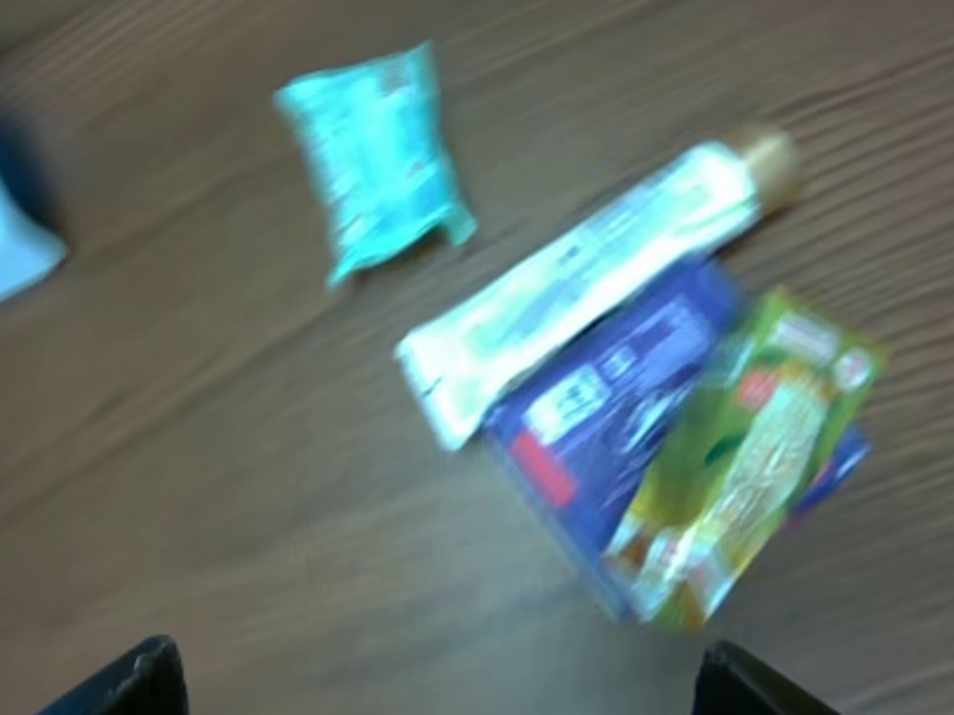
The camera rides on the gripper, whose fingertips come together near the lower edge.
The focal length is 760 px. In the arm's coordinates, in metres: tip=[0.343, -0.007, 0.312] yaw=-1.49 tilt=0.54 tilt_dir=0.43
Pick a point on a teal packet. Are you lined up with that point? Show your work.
Teal packet: pixel (360, 109)
Going straight down, the gripper lands at: (555, 520)
Offset right in the picture: about -0.108 m
Offset up in the picture: about 0.224 m
Picture right, in the arm's axes = (cos(yaw), sin(yaw)) = (cos(-1.49), sin(-1.49)) = (0.081, -0.997)
Picture up, in the arm's axes = (-sin(yaw), cos(yaw)) = (0.997, 0.081)
Move = offset right * picture right + offset up * picture up = -0.108 * (0.081, -0.997) + 0.224 * (0.997, 0.081) = (0.215, 0.126) m
New position = tip + move = (0.343, -0.007) + (0.215, 0.126) = (0.558, 0.119) m
Length of the move = sqrt(0.215^2 + 0.126^2) = 0.249 m
Lined up (within 0.02 m)? 0.249 >= 0.02, so no
